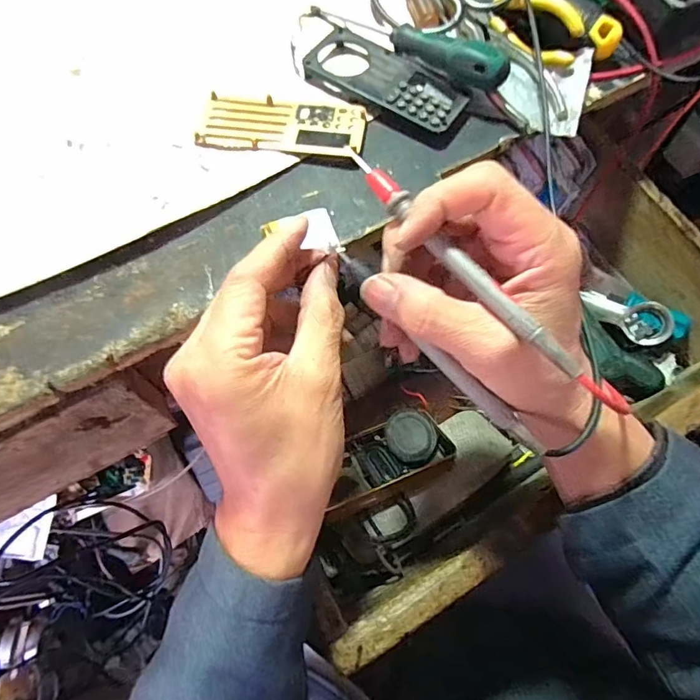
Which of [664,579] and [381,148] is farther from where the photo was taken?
[381,148]

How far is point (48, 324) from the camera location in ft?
0.825

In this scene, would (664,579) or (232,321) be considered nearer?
(232,321)

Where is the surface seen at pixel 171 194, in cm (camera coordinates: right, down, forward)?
(-10.7, -9.3, 28.2)

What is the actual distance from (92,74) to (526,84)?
0.982ft

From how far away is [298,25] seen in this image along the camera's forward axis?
13.20 inches

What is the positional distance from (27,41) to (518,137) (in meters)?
0.347

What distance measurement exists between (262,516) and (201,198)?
182 mm

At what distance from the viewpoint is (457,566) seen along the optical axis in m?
0.305

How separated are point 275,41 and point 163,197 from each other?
0.149 meters

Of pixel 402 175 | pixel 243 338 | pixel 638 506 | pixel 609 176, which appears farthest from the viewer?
pixel 609 176

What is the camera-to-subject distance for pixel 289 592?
23.1 centimetres

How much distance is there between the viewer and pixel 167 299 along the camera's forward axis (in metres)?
0.260

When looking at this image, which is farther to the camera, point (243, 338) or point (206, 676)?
point (206, 676)

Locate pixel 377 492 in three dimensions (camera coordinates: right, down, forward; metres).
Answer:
(0.019, 0.100, 0.355)

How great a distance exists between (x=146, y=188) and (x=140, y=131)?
0.158ft

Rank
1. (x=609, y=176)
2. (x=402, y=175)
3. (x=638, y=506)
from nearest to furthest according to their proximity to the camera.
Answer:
(x=638, y=506)
(x=402, y=175)
(x=609, y=176)

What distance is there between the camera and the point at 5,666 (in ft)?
2.677

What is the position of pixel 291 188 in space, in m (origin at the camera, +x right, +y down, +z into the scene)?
(-0.036, -0.098, 0.289)

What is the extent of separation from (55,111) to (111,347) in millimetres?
182

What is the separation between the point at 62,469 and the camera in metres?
0.382

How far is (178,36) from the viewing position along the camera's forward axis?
329 millimetres

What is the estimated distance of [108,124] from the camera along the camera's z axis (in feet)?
0.993
